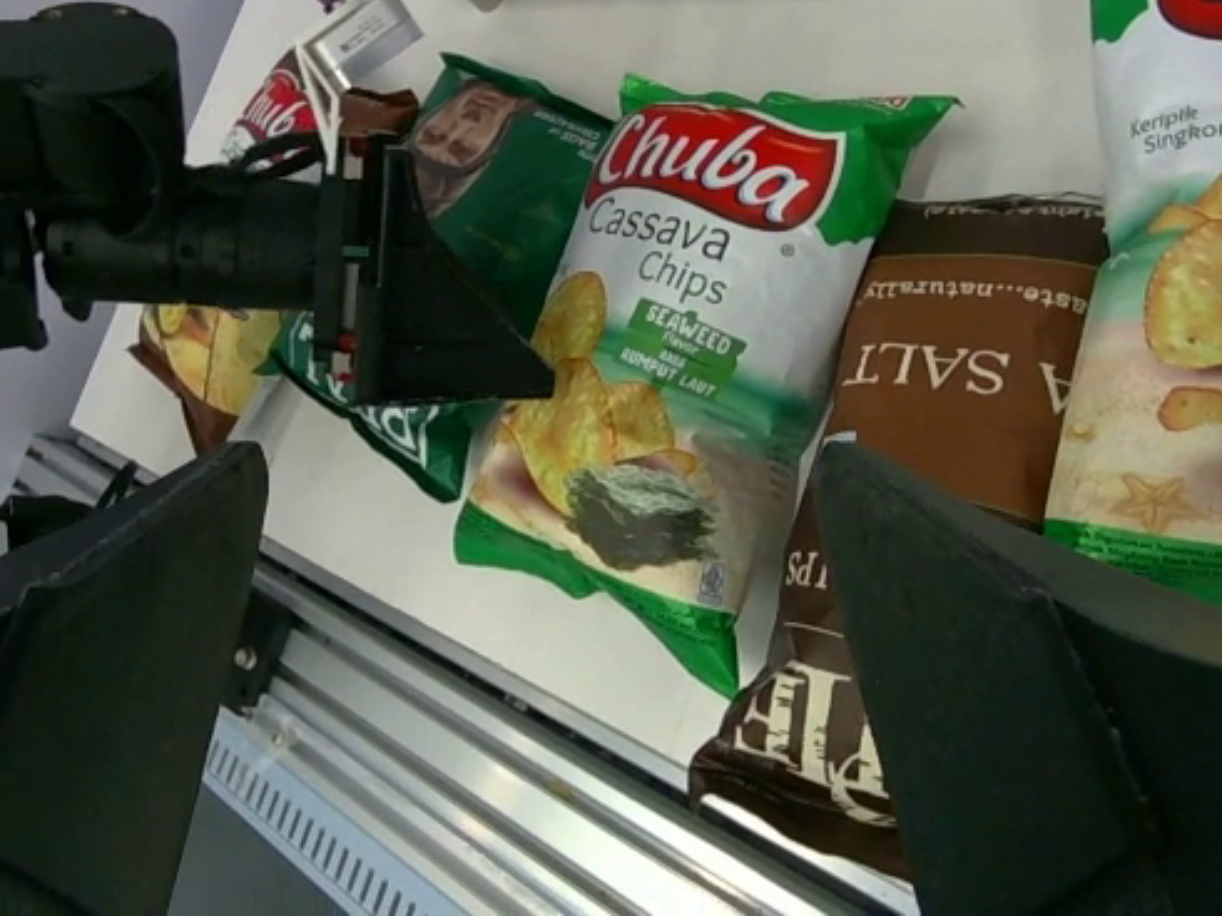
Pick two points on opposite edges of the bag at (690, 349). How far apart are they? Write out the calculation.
True size ≈ 22.5 cm
Edge pixels: (603, 587), (785, 95)
Apparent size = √((785 - 603)² + (587 - 95)²) = 525 px
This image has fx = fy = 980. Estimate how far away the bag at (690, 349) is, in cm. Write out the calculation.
Distance = focal length × true size / apparent size = 980 × 22.5 / 525 = 42.0 cm
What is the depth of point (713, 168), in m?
0.418
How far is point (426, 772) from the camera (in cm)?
51.1
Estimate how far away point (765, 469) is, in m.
0.402
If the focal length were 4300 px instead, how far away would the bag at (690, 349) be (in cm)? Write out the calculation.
Distance = focal length × true size / apparent size = 4300 × 22.5 / 525 = 184.3 cm
